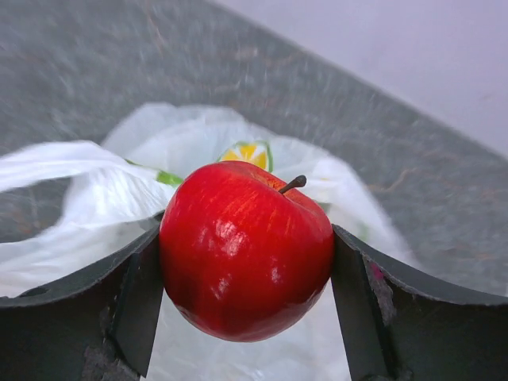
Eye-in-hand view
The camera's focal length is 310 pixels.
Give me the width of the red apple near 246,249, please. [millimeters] 72 mm
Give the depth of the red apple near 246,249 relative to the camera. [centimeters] 10.8 cm
